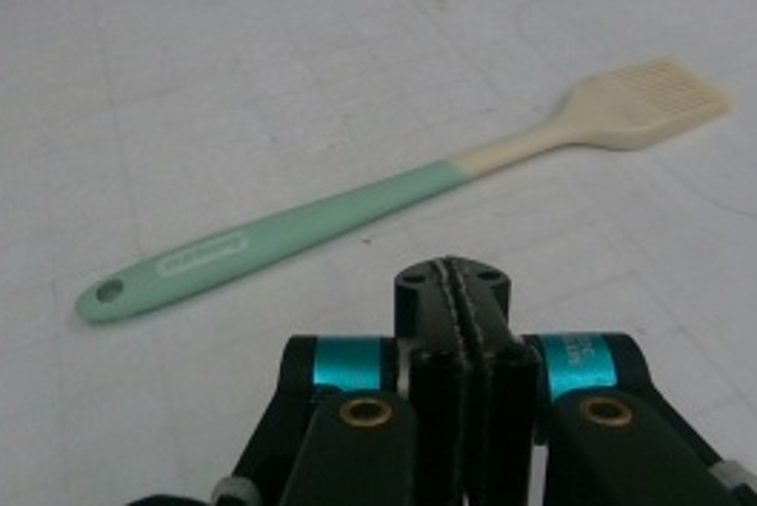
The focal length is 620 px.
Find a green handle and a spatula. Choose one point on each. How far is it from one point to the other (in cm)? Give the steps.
Green handle: at (167, 278), depth ≈ 15.8 cm
Spatula: at (638, 104), depth ≈ 19.4 cm
Offset across the image ≈ 14.6 cm
Depth offset = 19.4 − 15.8 = 3.6 cm
Straight-line distance = √(offset across the image² + depth offset²) = √(14.6² + 3.6²) = 15.0 cm
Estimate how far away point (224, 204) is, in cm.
18.3
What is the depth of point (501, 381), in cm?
7.1
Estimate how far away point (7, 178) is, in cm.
19.6
